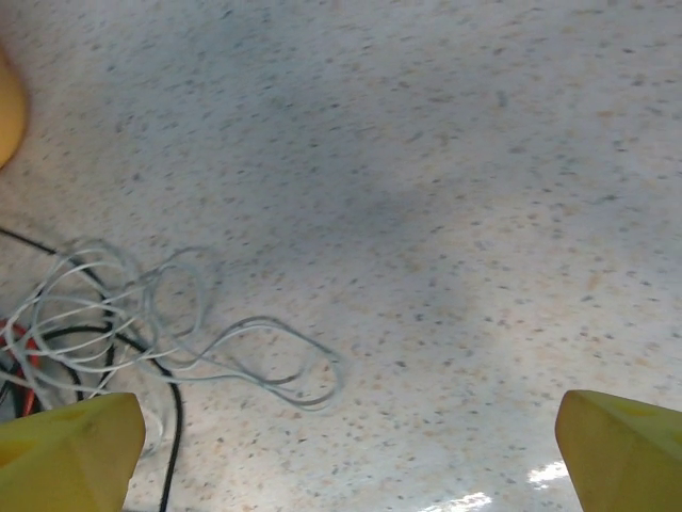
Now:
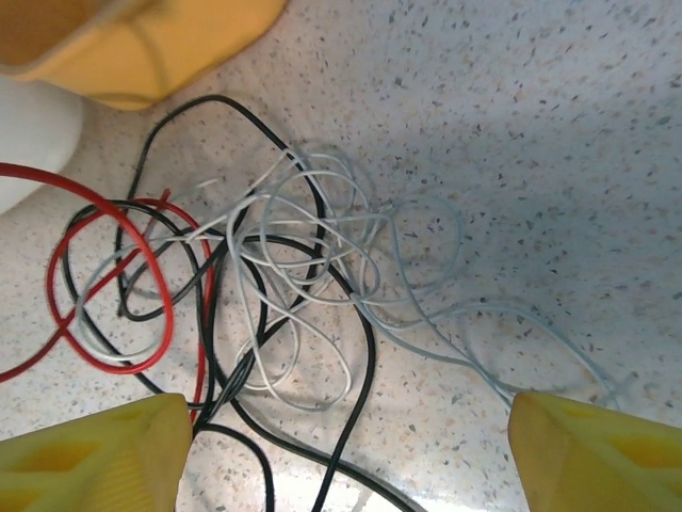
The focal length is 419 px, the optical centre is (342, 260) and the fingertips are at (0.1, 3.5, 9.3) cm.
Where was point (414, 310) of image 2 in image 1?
[196, 349]
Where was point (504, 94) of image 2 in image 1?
[214, 171]
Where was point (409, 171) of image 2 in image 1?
[163, 244]
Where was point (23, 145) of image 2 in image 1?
out of view
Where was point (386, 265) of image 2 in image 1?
[165, 321]
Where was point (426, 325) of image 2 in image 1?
[203, 359]
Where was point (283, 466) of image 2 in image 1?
out of view
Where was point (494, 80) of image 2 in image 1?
[205, 163]
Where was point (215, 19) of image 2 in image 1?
out of view
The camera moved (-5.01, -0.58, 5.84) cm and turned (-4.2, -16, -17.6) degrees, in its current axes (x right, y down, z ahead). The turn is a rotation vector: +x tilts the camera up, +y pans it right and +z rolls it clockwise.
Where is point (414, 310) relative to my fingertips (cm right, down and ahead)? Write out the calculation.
Match in image 1: (196, 349)
Lens distortion: small
With the camera's turn undone = (196, 349) rotated by (4.2, 16, 17.6) degrees = (304, 286)
Disparity in x = 304 - 414 = -110 px
Pixels from centre = 304 - 342 = -38 px
Depth = (focal length * move right - pixels from centre * move ahead) / disparity = (419 * (-5.01) - (-38) * 5.84) / (-110) = (-2099.19 - (-221.92)) / (-110) = -1877.27 / (-110) = 17.1 cm
Right of the camera = (x - centre x) * depth / focal length = (414 - 342) * 17.1 / 419 = 2.9 cm
Down from the camera = (y - centre y) * depth / focal length = (310 - 260) * 17.1 / 419 = 2.0 cm
From the fingertips = (right, down, depth) - fingertips = (2.9, 2.0, 17.1) - (0.1, 3.5, 9.3) = (2.8, -1.5, 7.8) cm
Is that point where the fingertips would close? no
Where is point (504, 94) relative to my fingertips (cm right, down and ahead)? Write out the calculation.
Match in image 1: (214, 171)
Lens distortion: small
With the camera's turn undone = (214, 171) rotated by (4.2, 16, 17.6) degrees = (368, 126)
Disparity in x = 368 - 504 = -136 px
Pixels from centre = 368 - 342 = 26 px
Depth = (focal length * move right - pixels from centre * move ahead) / disparity = (419 * (-5.01) - 26 * 5.84) / (-136) = (-2099.19 - 151.84) / (-136) = -2251.03 / (-136) = 16.6 cm
Right of the camera = (x - centre x) * depth / focal length = (504 - 342) * 16.6 / 419 = 6.4 cm
Down from the camera = (y - centre y) * depth / focal length = (94 - 260) * 16.6 / 419 = -6.6 cm
From the fingertips = (right, down, depth) - fingertips = (6.4, -6.6, 16.6) - (0.1, 3.5, 9.3) = (6.3, -10.1, 7.3) cm
Is that point where the fingertips would close? no
